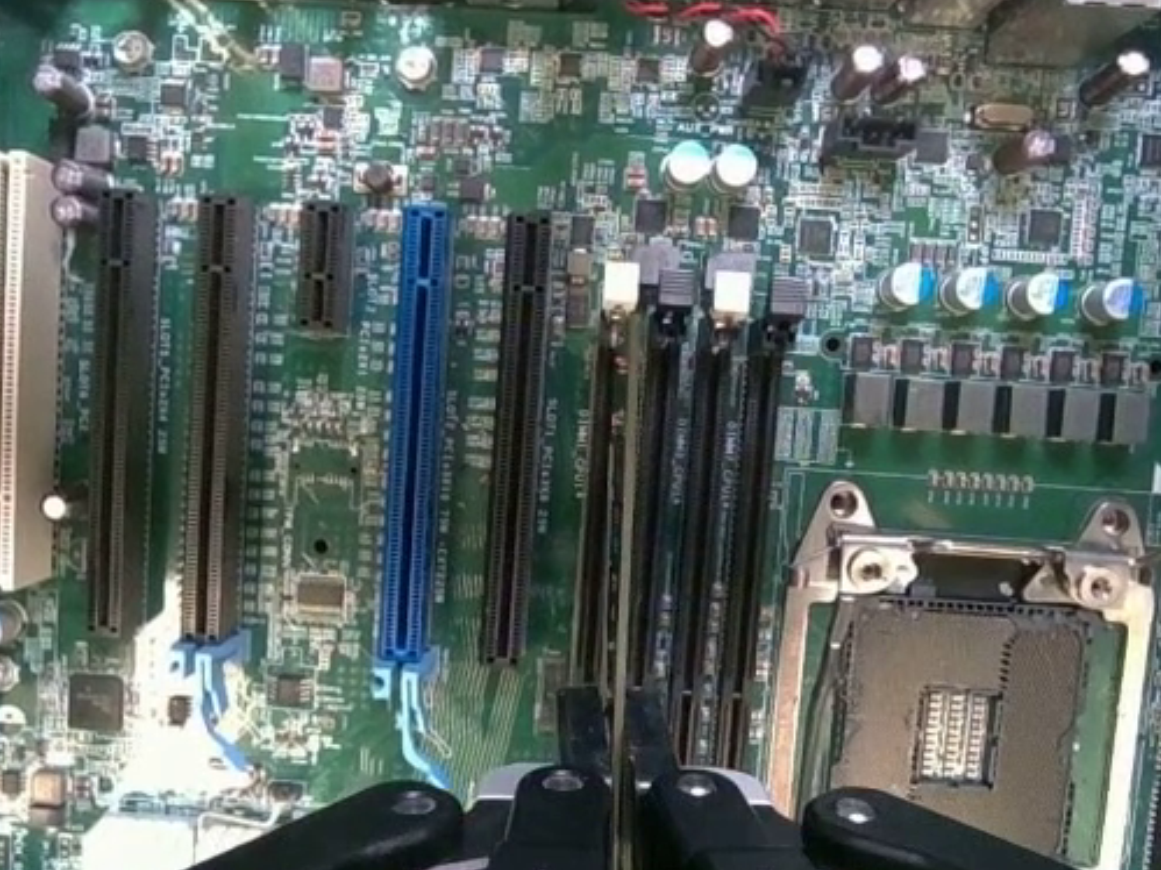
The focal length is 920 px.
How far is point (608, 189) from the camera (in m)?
0.184
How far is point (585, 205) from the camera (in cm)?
18.4
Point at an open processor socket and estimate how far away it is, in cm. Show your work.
Position in the image: (952, 699)
Edges: (780, 658), (1146, 693)
Apparent span = √((1146 − 780)² + (693 − 658)²) = 368 px
Actual span ≈ 7.7 cm
Distance = focal length × actual span / apparent span = 920 × 7.7 / 368 = 19.2 cm
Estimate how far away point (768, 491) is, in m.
0.185
